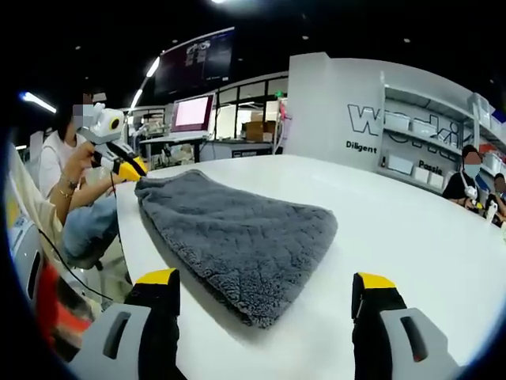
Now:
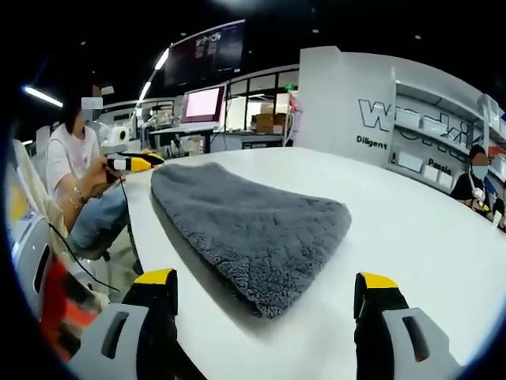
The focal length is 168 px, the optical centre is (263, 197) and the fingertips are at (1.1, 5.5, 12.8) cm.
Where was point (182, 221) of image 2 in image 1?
[170, 234]
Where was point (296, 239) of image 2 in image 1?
[285, 249]
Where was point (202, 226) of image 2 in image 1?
[191, 238]
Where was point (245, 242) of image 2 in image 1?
[234, 254]
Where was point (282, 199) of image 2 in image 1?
[269, 208]
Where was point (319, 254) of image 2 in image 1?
[308, 264]
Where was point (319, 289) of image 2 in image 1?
[308, 298]
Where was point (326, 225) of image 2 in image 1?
[313, 233]
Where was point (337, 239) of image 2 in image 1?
[325, 247]
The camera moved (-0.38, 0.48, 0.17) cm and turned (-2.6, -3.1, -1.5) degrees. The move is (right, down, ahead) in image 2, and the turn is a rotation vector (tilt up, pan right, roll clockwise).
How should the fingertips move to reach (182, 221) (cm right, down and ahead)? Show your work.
In image 1: (170, 234)
Lens distortion: too large to triangulate
Depth by eye ≈ 17.3 cm
Right of the camera ≈ -9.2 cm
Down from the camera ≈ 2.7 cm
Offset = (right, down, depth) − fingertips = (-9.2, 2.7, 17.3) − (1.1, 5.5, 12.8) = (-10.3, -2.8, 4.5) cm
Would the fingertips close on that exact spot? no
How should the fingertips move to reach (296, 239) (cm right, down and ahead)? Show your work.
In image 1: (285, 249)
Lens distortion: small
Corrected for the turn = (285, 249) rotated by (2.6, 3.1, 1.5) degrees = (293, 242)
Disparity in x = 293 − 296 = -3 px, too small to triangulate
Depth by eye ≈ 14.3 cm
Right of the camera ≈ 3.0 cm
Down from the camera ≈ 3.7 cm
Offset = (right, down, depth) − fingertips = (3.0, 3.7, 14.3) − (1.1, 5.5, 12.8) = (1.9, -1.8, 1.5) cm
Would the fingertips close on that exact spot? no
